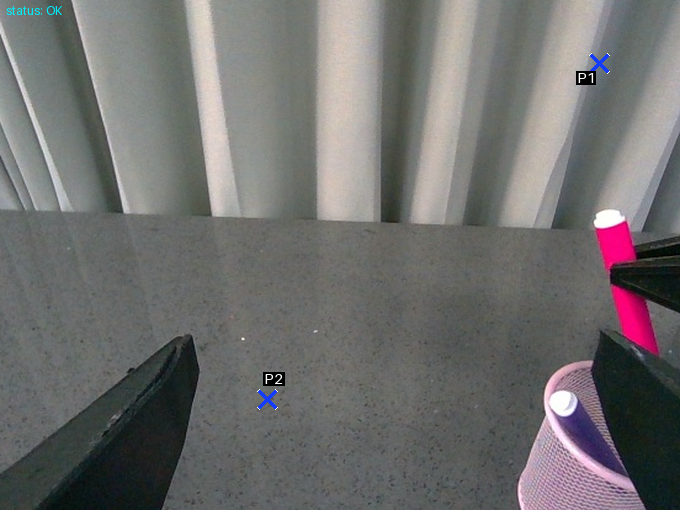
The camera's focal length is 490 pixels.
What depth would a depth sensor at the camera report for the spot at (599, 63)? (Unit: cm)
~57.0cm.
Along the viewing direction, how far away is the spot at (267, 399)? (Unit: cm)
~41.3cm.
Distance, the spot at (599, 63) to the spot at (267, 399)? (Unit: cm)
~52.8cm.
